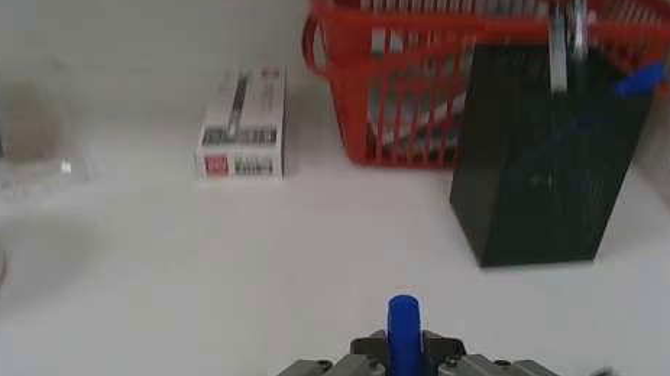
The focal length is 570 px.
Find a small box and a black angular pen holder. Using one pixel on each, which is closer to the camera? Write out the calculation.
Small box: pixel (240, 143), depth ≈ 38.3 cm
Black angular pen holder: pixel (543, 154), depth ≈ 28.6 cm
Compare the depths: 28.6 < 38.3
Closer to the camera: black angular pen holder
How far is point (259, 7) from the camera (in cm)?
49.8
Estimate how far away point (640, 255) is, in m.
0.35
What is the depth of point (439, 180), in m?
0.40
